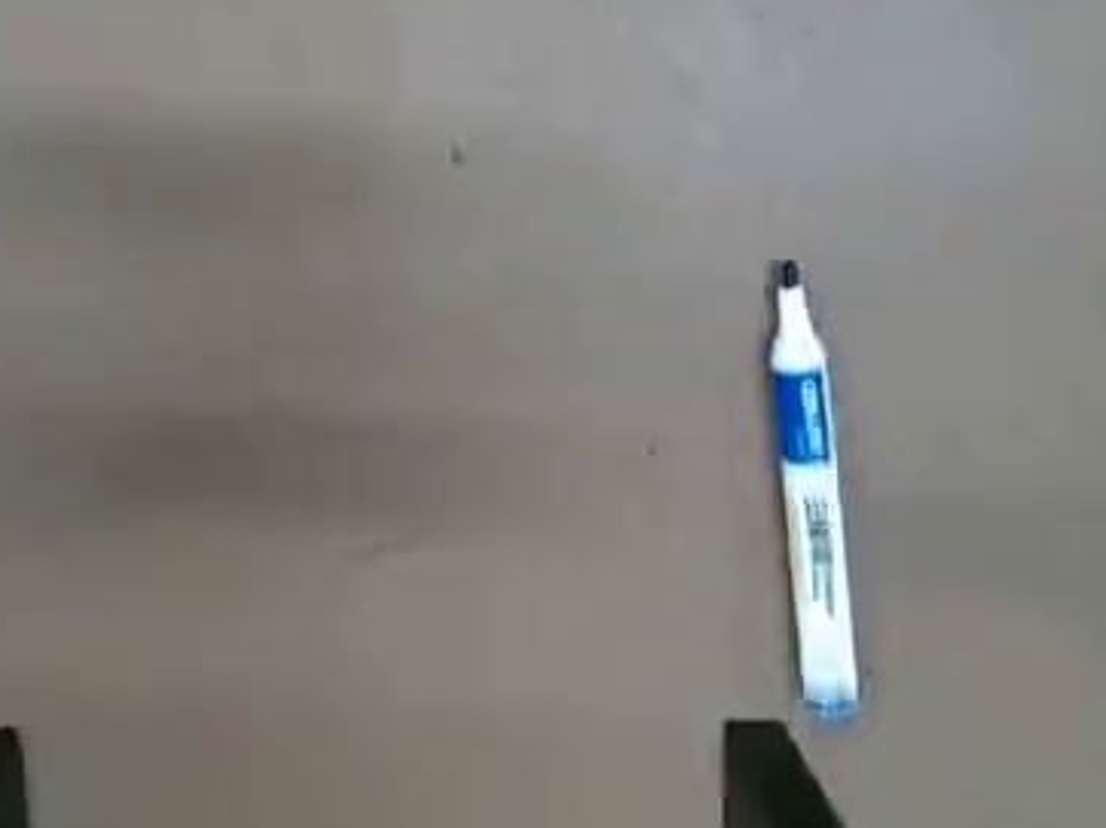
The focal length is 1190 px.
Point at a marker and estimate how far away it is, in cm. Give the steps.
Location: (802, 386)
Edges: (788, 261), (833, 720)
Apparent size = sqrt((833 - 788)^2 + (720 - 261)^2) = 461 px
Physical size ≈ 14.1 cm
Depth = focal length * physical size / apparent size = 1190 * 14.1 / 461 = 36.4 cm
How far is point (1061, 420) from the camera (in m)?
0.346
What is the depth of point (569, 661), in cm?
36.0
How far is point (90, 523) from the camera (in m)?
0.353
